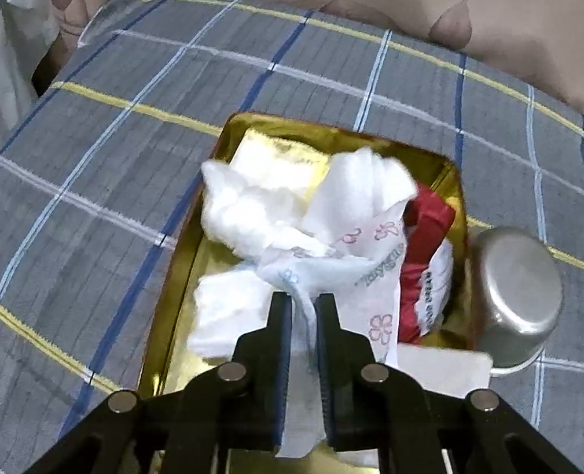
Which of the spot at pixel (514, 294) and the spot at pixel (396, 132) is the camera farther from? Tell me briefly. The spot at pixel (396, 132).
Which of the spot at pixel (307, 356) and the spot at pixel (193, 48) is the camera farther from? Tell me briefly. The spot at pixel (193, 48).
Which of the spot at pixel (87, 279) and the spot at pixel (252, 7) is the camera farther from? Tell me briefly. The spot at pixel (252, 7).
How far from the camera would you say the spot at pixel (257, 253) is? Roughly is fine. Tell me briefly. About 0.20 m.
How far is it from the spot at pixel (514, 294) over to the spot at pixel (87, 279)? Roughly is fine. Tell me briefly. Best guess: 0.30 m.
Any idea how far the spot at pixel (307, 356) is from the spot at pixel (396, 132)? Roughly is fine. Tell me briefly. Approximately 0.26 m.
